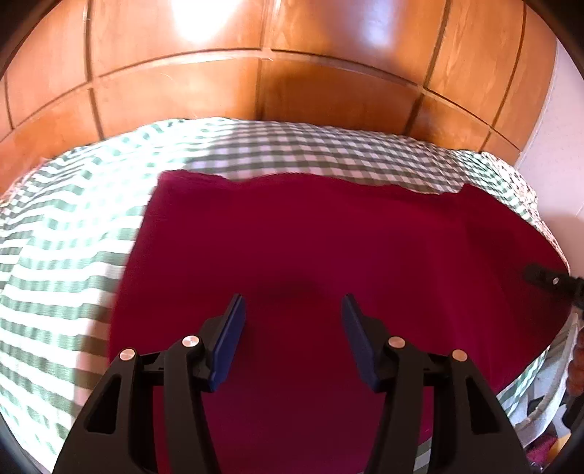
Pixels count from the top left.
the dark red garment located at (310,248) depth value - 16.3 cm
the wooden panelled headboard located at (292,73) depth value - 36.0 cm
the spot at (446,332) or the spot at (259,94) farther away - the spot at (259,94)
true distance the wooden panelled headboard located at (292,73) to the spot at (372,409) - 51.7 cm
